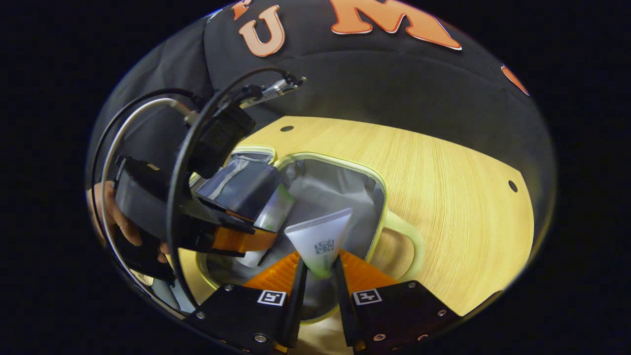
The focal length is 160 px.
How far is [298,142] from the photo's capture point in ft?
1.538

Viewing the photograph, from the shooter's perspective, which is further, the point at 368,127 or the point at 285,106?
the point at 285,106

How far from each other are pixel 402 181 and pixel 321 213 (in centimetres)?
18.7

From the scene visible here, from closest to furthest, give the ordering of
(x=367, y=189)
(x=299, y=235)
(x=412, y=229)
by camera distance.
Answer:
(x=299, y=235) < (x=412, y=229) < (x=367, y=189)

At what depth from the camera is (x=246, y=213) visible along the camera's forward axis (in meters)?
0.221

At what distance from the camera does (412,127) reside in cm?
41.4

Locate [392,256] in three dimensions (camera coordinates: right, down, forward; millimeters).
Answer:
(112, 127, 195)

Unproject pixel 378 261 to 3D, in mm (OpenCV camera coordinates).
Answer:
(90, 132, 193)

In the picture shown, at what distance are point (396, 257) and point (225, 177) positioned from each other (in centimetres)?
38.8

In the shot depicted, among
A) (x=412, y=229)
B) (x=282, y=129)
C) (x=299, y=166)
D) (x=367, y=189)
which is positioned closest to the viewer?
(x=412, y=229)

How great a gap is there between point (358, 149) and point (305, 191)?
203 mm

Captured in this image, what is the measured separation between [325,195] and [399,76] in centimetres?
41.2

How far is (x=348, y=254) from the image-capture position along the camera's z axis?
0.426 feet

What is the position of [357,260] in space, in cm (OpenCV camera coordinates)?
(3.4, 7.6, 11.7)

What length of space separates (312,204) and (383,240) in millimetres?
142

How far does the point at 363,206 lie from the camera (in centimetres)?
26.0

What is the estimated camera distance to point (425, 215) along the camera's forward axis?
0.234 metres

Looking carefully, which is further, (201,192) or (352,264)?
(201,192)

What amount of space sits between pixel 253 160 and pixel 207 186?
135mm

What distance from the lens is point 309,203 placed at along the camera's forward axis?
28.4 centimetres

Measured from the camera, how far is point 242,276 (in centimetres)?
17.5

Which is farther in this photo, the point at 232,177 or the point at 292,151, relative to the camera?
the point at 292,151

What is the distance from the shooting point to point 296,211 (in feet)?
0.892
